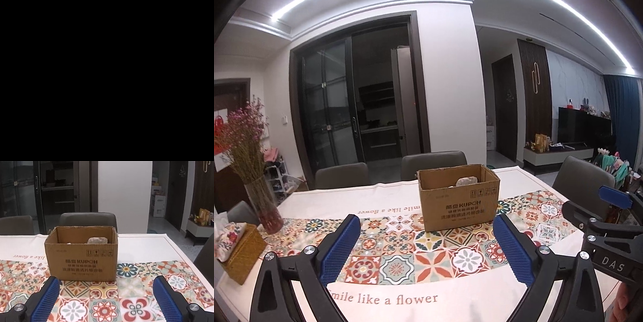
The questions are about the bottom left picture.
Ignore everything else; how wide is the brown cardboard box near column 83, row 258?
A) 42.4 cm
B) 12.5 cm
C) 77.9 cm
D) 23.1 cm
D
depth from camera for the brown cardboard box near column 83, row 258
A) 91.3 cm
B) 44.2 cm
C) 188.3 cm
B
